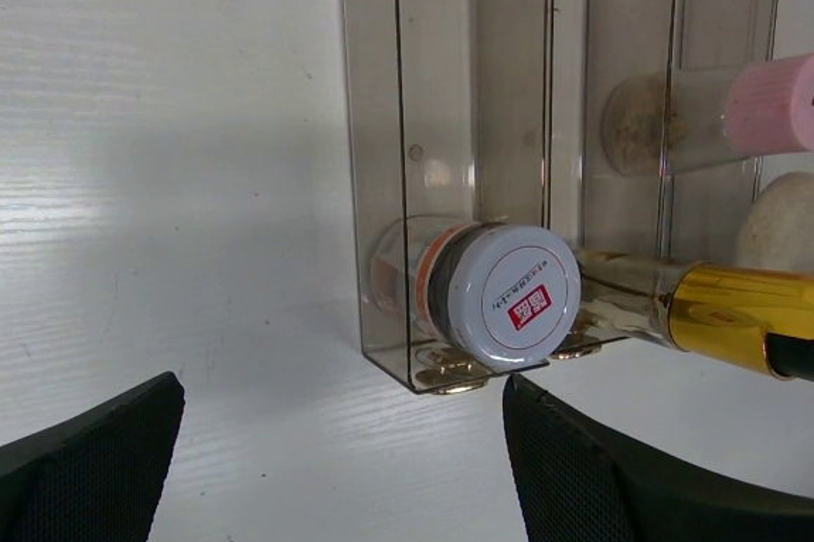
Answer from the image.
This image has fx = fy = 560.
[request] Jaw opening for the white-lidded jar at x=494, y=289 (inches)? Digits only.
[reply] 2.2
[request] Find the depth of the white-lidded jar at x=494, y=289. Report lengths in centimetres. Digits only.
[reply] 22.6
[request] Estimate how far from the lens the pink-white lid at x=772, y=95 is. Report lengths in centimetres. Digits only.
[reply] 26.5
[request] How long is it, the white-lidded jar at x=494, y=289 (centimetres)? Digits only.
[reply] 10.5
